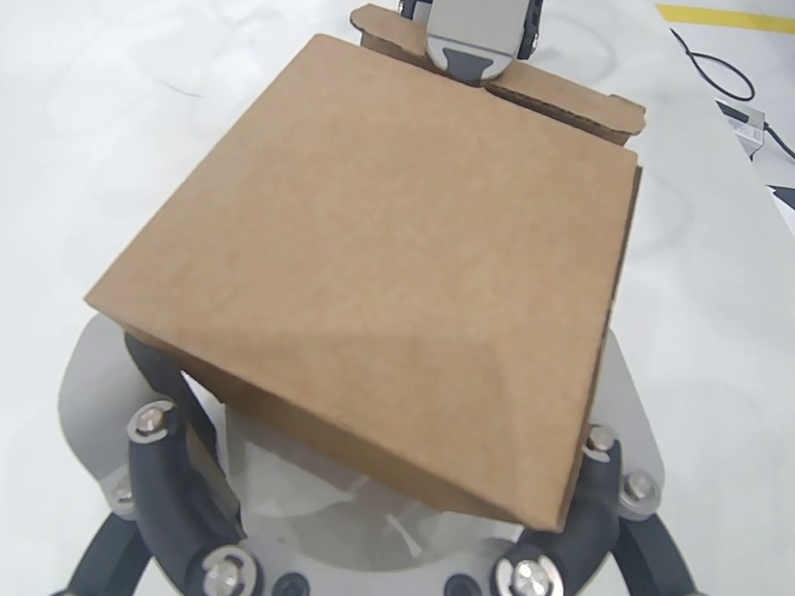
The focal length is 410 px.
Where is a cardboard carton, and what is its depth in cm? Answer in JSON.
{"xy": [390, 264], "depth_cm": 8.7}
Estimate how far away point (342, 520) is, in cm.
12.2
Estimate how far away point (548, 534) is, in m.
0.068
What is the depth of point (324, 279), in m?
0.084
